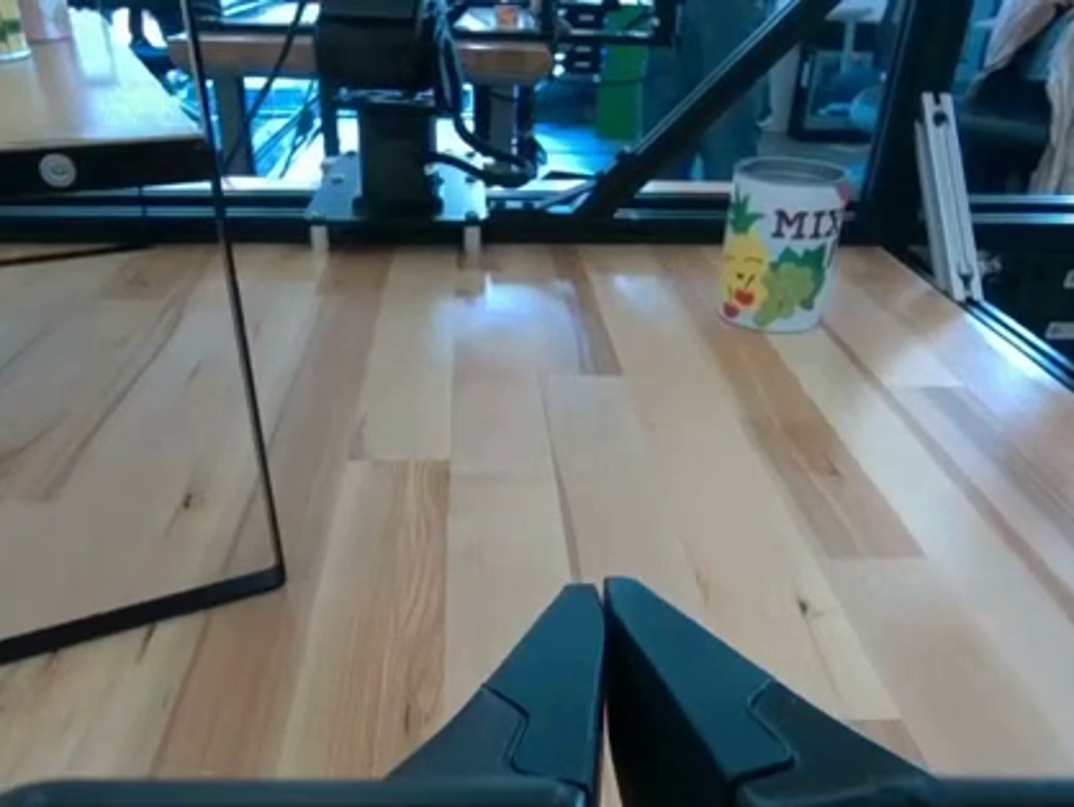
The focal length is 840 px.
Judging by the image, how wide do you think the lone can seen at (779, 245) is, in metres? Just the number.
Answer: 0.061
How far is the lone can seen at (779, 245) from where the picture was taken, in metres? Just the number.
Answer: 0.448
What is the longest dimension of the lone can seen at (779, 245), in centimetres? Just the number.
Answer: 9.8
